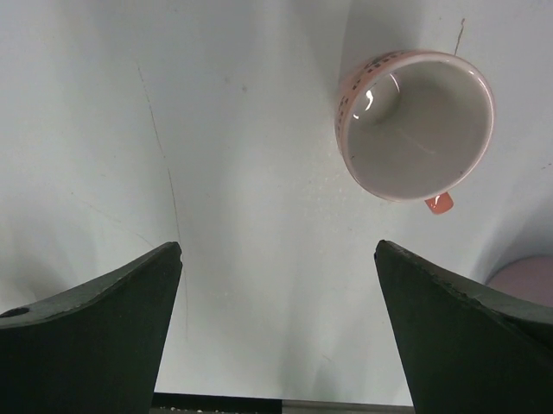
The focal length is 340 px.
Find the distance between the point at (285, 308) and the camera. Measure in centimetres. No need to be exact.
Around 33 cm.

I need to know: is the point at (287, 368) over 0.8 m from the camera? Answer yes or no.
No.

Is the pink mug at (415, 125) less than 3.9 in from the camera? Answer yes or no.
No.

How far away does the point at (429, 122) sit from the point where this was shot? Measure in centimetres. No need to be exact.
Around 19 cm.

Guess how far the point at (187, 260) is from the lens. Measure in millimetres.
Around 300 mm.

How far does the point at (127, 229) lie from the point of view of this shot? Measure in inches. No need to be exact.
Around 11 in.

